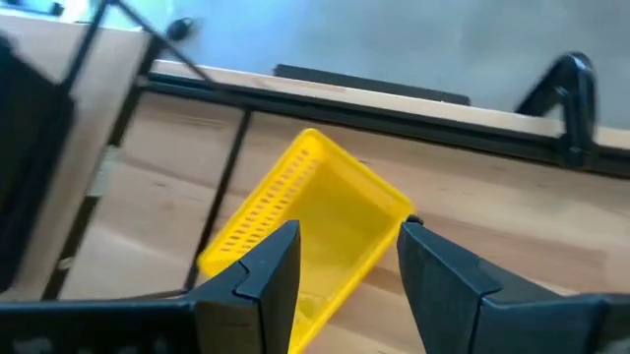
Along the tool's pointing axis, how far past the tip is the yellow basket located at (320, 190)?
I'd say 19.5 cm.
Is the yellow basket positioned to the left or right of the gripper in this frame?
Hmm, left.
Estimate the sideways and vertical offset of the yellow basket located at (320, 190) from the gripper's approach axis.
The gripper should go 1.2 cm to the left and 6.7 cm down.
